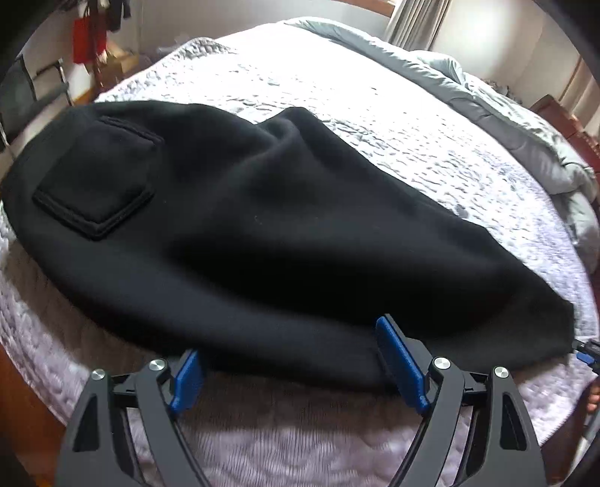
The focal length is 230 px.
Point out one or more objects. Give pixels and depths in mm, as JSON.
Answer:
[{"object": "black pants", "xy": [233, 232], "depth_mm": 122}, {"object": "white quilt", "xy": [375, 112], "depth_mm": 345}]

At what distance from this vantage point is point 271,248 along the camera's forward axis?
0.123m

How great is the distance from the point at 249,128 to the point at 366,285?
14.6 centimetres

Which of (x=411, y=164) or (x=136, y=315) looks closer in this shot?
(x=136, y=315)

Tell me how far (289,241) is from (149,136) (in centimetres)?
14.6

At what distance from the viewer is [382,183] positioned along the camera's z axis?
7.15 inches

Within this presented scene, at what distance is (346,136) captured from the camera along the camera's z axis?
26.6 cm

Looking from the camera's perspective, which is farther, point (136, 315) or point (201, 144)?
point (201, 144)

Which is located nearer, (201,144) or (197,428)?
(197,428)

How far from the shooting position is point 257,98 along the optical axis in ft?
0.918

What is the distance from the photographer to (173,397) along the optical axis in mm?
61

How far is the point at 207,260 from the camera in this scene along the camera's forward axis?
0.120 m

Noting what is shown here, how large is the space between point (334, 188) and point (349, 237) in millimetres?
47

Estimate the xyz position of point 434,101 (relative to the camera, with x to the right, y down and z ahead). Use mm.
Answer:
(526, -598, 635)

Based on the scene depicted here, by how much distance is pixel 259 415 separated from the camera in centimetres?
10.5

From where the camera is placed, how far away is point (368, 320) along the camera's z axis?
0.133 metres

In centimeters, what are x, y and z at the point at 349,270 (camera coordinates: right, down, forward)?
(2.8, 0.9, 13.0)
